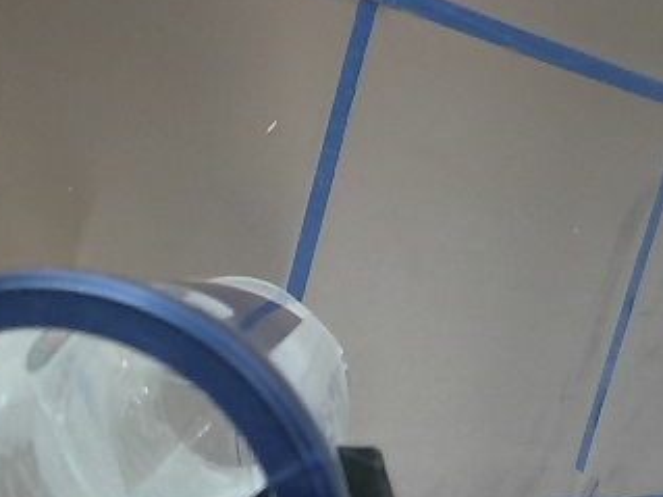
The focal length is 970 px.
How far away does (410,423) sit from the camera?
1.475ft

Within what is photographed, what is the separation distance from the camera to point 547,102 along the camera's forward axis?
0.450 metres

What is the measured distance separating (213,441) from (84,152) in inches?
4.39

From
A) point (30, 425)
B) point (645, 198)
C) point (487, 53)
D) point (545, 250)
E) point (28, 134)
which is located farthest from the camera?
point (645, 198)

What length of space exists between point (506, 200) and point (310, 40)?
0.142 metres

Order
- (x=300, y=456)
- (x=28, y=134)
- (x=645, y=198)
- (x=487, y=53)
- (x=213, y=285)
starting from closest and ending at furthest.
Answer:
(x=300, y=456) → (x=28, y=134) → (x=213, y=285) → (x=487, y=53) → (x=645, y=198)

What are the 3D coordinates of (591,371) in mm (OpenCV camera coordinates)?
(141, 67, 541)

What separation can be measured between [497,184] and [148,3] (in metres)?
0.198

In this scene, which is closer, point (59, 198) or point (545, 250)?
point (59, 198)

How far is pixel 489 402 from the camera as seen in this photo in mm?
487

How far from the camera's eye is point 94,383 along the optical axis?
212 millimetres

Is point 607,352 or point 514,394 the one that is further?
point 607,352

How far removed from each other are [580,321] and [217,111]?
10.52 inches

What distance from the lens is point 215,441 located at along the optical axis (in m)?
0.240

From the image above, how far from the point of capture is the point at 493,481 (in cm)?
50.9

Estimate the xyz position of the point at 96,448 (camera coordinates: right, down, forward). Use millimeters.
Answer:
(-52, 45, 213)

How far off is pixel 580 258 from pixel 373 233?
0.496 ft

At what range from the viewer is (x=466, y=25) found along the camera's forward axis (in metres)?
0.402

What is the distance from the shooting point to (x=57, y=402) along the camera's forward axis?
0.666 ft

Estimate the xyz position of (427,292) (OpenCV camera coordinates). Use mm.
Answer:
(42, 19, 432)

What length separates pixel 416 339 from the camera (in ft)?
1.432

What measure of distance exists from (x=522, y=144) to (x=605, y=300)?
12.7cm

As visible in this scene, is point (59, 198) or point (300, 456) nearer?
point (300, 456)
